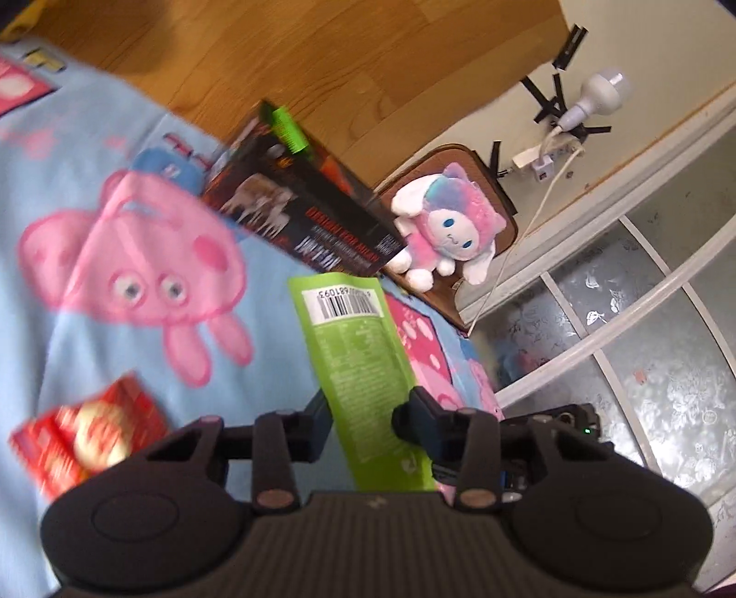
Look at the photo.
distance from camera to the point at 146,68: 0.239m
pixel of the long black printed cardboard box: 313,221
the point at 509,72 to the point at 330,235 straight line: 0.413m
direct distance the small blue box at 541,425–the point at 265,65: no small blue box in this image
